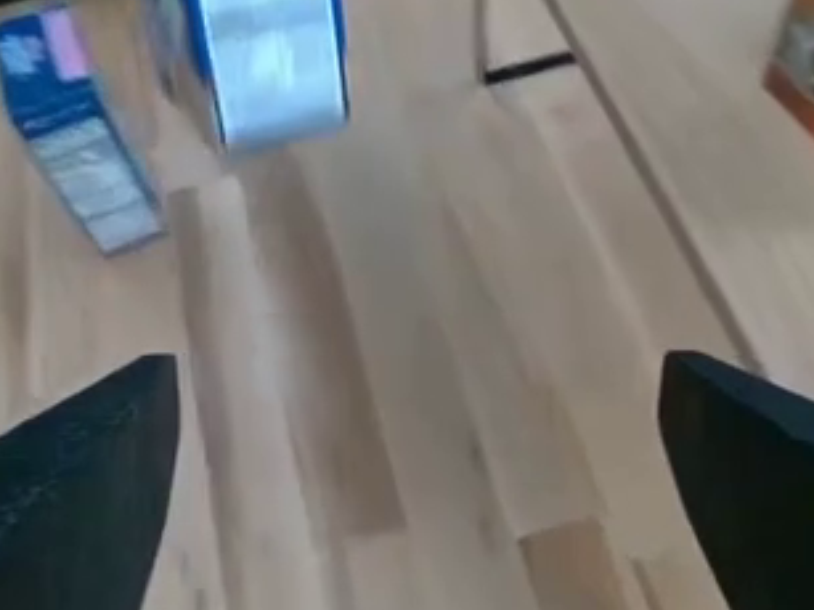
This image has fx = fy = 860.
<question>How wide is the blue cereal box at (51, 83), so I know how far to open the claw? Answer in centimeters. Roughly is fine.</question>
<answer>4</answer>
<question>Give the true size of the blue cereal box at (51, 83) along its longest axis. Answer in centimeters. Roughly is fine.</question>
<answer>14</answer>
